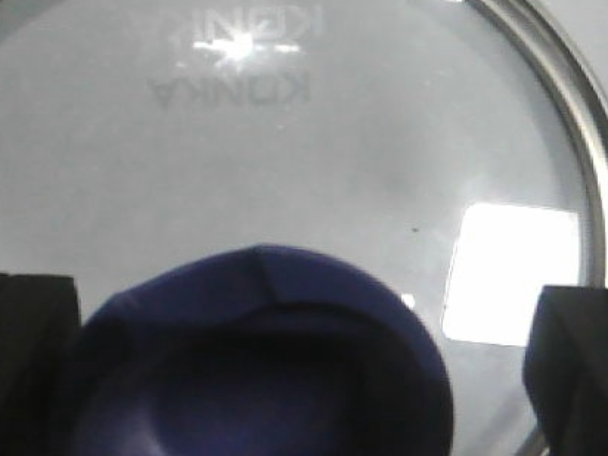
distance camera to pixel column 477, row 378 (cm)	18
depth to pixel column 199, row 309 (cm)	11
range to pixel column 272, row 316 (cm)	11
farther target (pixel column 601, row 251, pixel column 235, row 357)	pixel column 601, row 251
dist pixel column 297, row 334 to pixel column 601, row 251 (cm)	9
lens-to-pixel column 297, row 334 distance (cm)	11
